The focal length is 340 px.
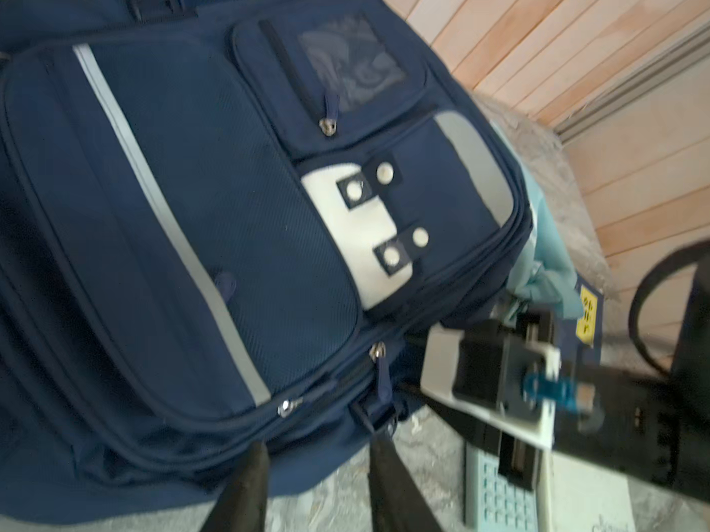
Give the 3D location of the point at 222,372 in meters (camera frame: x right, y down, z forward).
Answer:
(-0.071, 0.053, 0.175)

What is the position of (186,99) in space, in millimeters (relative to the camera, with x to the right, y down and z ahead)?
(-111, -102, 209)

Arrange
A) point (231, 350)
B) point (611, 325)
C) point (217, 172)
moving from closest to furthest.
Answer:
point (231, 350)
point (217, 172)
point (611, 325)

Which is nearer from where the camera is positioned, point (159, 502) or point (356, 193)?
point (159, 502)

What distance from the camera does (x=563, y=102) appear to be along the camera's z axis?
0.719 metres

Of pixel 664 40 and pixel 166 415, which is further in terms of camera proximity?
pixel 664 40

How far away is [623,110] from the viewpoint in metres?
0.718

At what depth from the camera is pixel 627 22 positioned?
577mm

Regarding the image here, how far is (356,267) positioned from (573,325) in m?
0.396

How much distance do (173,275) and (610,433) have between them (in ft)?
0.828

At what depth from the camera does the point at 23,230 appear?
0.477 ft

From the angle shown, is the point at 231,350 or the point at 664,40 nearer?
the point at 231,350

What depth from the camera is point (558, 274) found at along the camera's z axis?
42.3cm

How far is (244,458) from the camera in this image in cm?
8.2

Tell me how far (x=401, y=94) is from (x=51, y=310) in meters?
0.283

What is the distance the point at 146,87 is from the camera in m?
0.197

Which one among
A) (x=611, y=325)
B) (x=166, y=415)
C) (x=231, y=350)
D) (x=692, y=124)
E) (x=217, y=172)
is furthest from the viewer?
(x=692, y=124)

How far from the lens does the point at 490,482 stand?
1.037ft

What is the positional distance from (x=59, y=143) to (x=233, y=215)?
0.096 metres

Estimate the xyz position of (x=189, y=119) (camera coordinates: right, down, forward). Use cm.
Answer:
(-10.8, -8.9, 20.7)

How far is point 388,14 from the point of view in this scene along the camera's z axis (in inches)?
13.00

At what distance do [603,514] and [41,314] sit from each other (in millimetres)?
532

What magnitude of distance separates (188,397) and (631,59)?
85.0 cm
